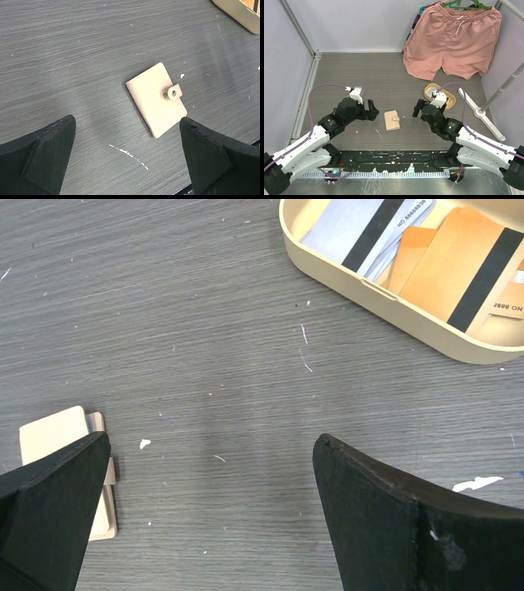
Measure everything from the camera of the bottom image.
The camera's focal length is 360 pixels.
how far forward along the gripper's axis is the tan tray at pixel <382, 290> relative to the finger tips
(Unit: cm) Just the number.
10.7
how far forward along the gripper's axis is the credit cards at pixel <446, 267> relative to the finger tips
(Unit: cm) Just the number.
13.9
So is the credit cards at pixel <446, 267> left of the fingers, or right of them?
right
